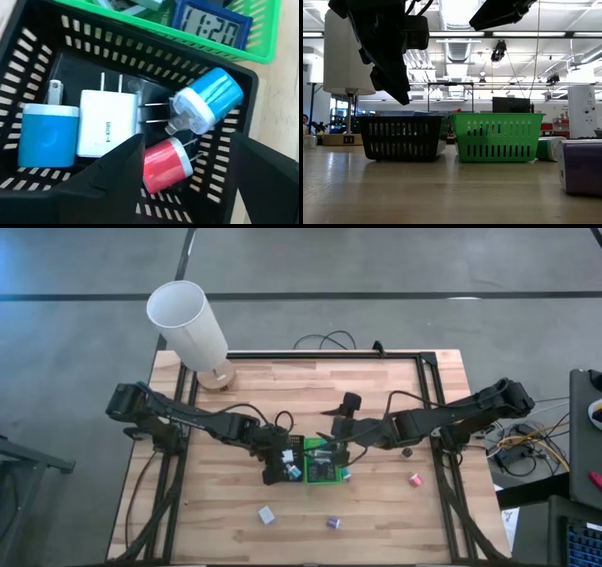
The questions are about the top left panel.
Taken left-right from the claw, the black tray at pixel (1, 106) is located 0.10 m left.
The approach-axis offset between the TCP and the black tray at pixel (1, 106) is 0.02 m.
